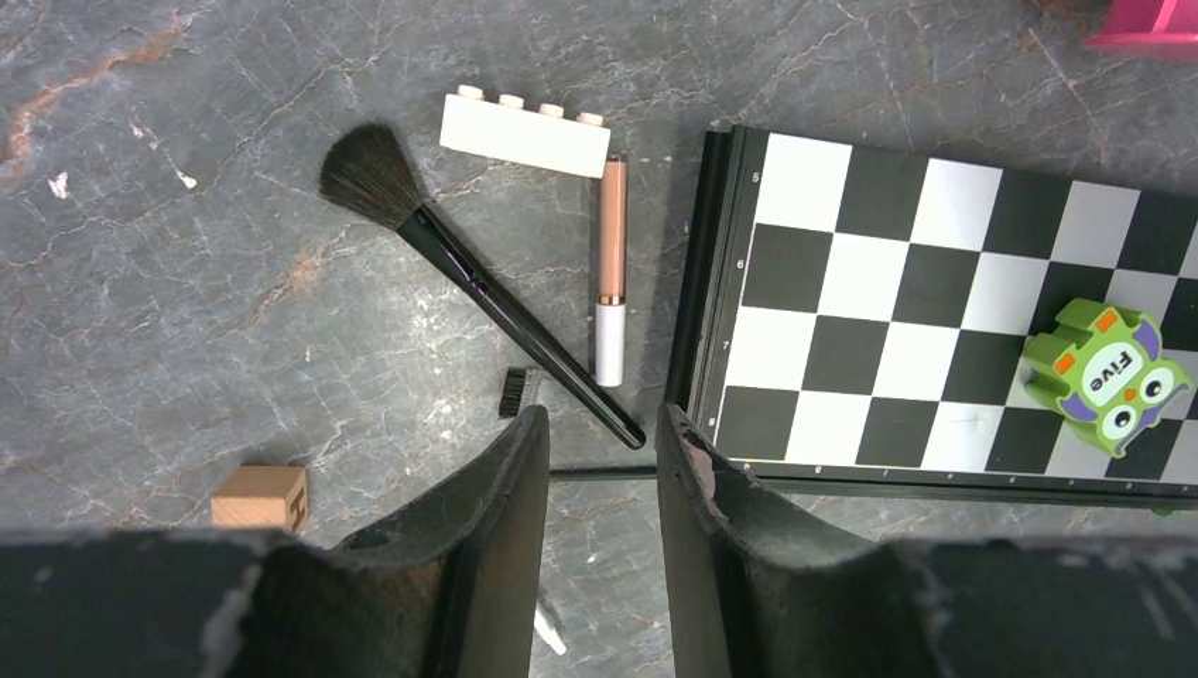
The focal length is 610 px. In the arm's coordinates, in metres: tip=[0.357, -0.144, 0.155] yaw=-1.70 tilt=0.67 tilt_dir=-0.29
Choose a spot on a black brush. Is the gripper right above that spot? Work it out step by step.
Black brush: pixel (368, 180)
Going straight down, the gripper lands at: (564, 312)
Gap right in the image ~ -0.078 m
Gap up in the image ~ 0.060 m
Image right, in the arm's axes = (cos(yaw), sin(yaw)) = (cos(-1.70), sin(-1.70)) = (-0.129, -0.992)
Image up, in the arm's axes = (-sin(yaw), cos(yaw)) = (0.992, -0.129)
Move = gap right * image right + gap up * image up = -0.078 * (-0.129, -0.992) + 0.060 * (0.992, -0.129) = (0.070, 0.070) m
New position = tip + move = (0.357, -0.144) + (0.070, 0.070) = (0.427, -0.074) m
Length of the move = sqrt(0.070**2 + 0.070**2) = 0.099 m
Lined up (within 0.02 m)? 0.099 >= 0.02, so no
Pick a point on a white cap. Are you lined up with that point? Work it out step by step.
White cap: pixel (609, 314)
Going straight down, the gripper lands at: (564, 312)
Gap right in the image ~ 0.020 m
Gap up in the image ~ 0.001 m
Image right, in the arm's axes = (cos(yaw), sin(yaw)) = (cos(-1.70), sin(-1.70)) = (-0.129, -0.992)
Image up, in the arm's axes = (-sin(yaw), cos(yaw)) = (0.992, -0.129)
Move = gap right * image right + gap up * image up = 0.020 * (-0.129, -0.992) + 0.001 * (0.992, -0.129) = (-0.002, -0.020) m
New position = tip + move = (0.357, -0.144) + (-0.002, -0.020) = (0.355, -0.164) m
Length of the move = sqrt((-0.002)**2 + (-0.020)**2) = 0.02010 m
Lined up (within 0.02 m)? 0.02010 >= 0.02, so no
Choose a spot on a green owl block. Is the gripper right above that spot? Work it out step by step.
Green owl block: pixel (1104, 380)
Going straight down, the gripper lands at: (564, 312)
Gap right in the image ~ 0.241 m
Gap up in the image ~ -0.028 m
Image right, in the arm's axes = (cos(yaw), sin(yaw)) = (cos(-1.70), sin(-1.70)) = (-0.129, -0.992)
Image up, in the arm's axes = (-sin(yaw), cos(yaw)) = (0.992, -0.129)
Move = gap right * image right + gap up * image up = 0.241 * (-0.129, -0.992) + (-0.028) * (0.992, -0.129) = (-0.059, -0.235) m
New position = tip + move = (0.357, -0.144) + (-0.059, -0.235) = (0.298, -0.379) m
Length of the move = sqrt((-0.059)**2 + (-0.235)**2) = 0.242 m
Lined up (within 0.02 m)? 0.242 >= 0.02, so no
